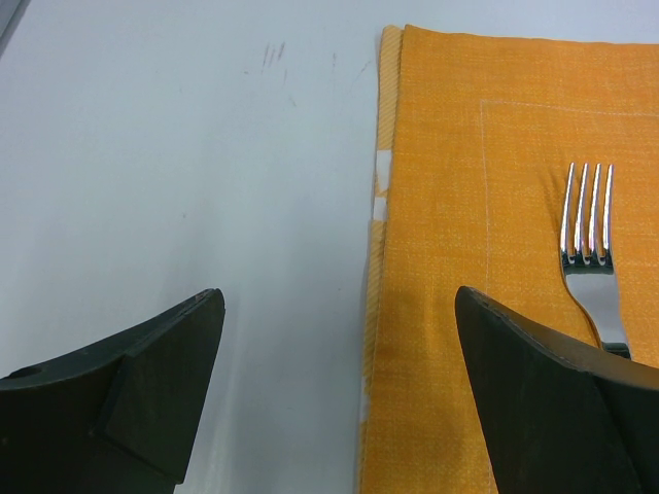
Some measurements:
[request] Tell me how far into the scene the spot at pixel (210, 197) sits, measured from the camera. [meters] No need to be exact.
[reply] I'd estimate 0.20 meters.
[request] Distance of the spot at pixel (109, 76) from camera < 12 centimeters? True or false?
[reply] False
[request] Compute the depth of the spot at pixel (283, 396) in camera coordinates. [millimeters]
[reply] Somewhere near 164 millimeters.
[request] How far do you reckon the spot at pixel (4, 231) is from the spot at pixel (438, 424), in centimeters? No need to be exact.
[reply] Close to 22 centimeters.
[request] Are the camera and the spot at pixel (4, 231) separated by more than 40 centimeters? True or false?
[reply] False
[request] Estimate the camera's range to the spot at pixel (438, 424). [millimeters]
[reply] Depth: 157 millimeters.
